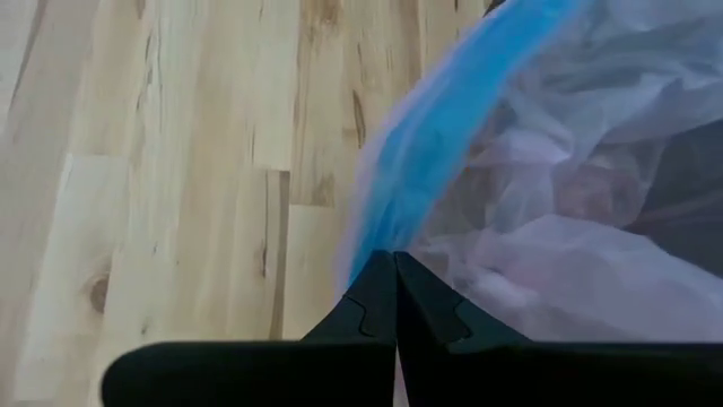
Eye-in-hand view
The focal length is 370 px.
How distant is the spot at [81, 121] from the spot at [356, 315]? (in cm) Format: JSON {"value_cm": 33.7}
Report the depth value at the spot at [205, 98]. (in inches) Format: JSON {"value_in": 12.9}
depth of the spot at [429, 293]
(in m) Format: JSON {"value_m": 0.077}
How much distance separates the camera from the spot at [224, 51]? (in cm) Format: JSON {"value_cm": 34.3}
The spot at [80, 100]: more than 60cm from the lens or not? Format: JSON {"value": false}
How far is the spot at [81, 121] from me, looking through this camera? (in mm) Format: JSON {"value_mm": 296}
